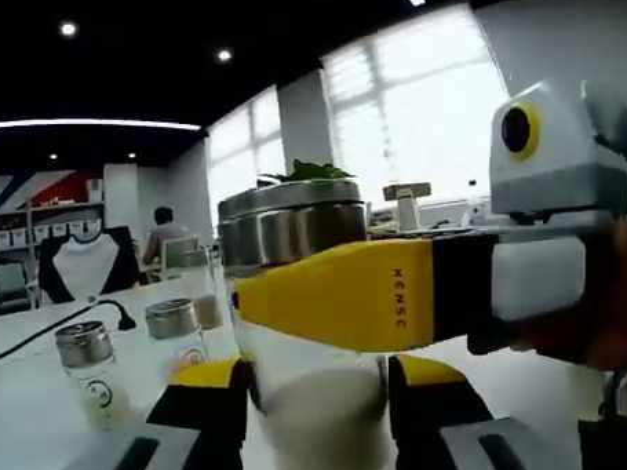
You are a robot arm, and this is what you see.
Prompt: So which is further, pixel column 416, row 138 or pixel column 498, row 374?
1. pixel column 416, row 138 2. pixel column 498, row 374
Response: 1

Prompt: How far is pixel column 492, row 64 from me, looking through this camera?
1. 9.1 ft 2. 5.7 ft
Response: 2

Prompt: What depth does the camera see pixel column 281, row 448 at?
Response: 0.3 ft.

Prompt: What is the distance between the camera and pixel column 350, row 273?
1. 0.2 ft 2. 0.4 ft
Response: 1

